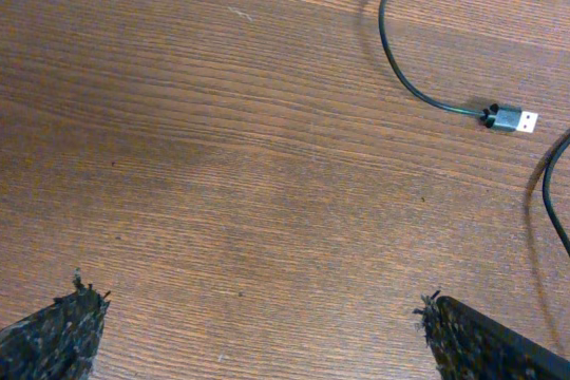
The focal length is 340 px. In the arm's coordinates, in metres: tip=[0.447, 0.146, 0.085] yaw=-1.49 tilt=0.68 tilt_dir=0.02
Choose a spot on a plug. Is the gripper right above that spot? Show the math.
Plug: at (506, 119)
Spot straight below the gripper: (262, 290)
Gap right in the image ~ 0.148 m
Gap up in the image ~ 0.102 m
Image right, in the arm's axes = (cos(yaw), sin(yaw)) = (cos(-1.49), sin(-1.49)) = (0.081, -0.997)
Image up, in the arm's axes = (-sin(yaw), cos(yaw)) = (0.997, 0.081)
Move = gap right * image right + gap up * image up = 0.148 * (0.081, -0.997) + 0.102 * (0.997, 0.081) = (0.114, -0.139) m
New position = tip + move = (0.447, 0.146) + (0.114, -0.139) = (0.561, 0.007) m
Length of the move = sqrt(0.114**2 + (-0.139)**2) = 0.180 m
Lined up (within 0.02 m)? 0.180 >= 0.02, so no
